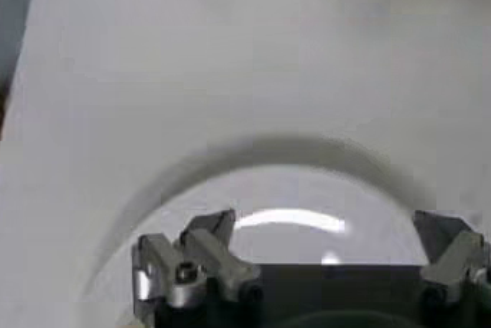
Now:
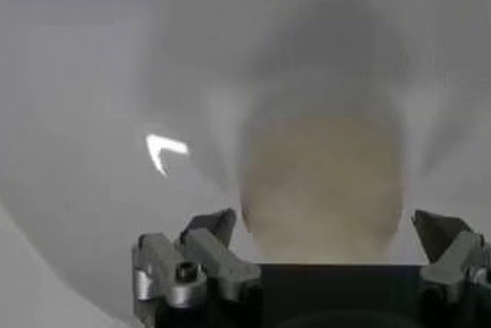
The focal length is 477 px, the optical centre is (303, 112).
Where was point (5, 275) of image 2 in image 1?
out of view
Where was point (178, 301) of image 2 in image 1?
on the gripper
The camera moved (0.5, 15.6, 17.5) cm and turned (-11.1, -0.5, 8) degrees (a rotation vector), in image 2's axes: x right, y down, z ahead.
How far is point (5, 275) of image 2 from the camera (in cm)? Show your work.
Same point in image 1: out of view, so can't triangulate
Estimated depth ≈ 24.8 cm
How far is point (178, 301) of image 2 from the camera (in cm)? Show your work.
Same point in image 1: it moves with the camera, so can't triangulate
Estimated depth ≈ 14.0 cm
